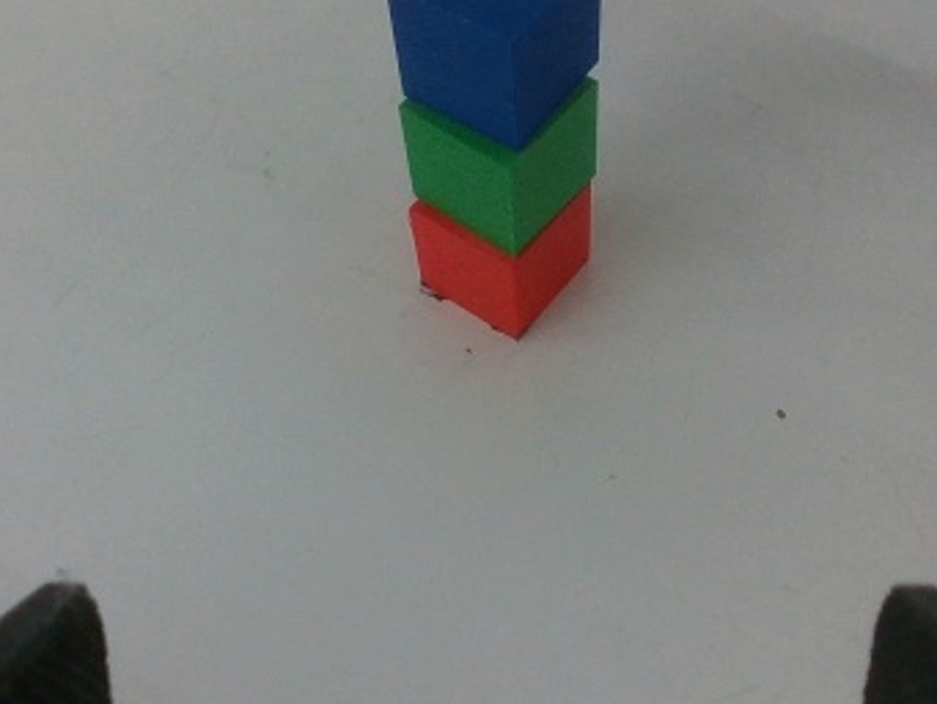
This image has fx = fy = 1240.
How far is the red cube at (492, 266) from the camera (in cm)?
48.8
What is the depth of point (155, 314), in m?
0.506
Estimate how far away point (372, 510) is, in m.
0.450
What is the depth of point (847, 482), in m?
0.443
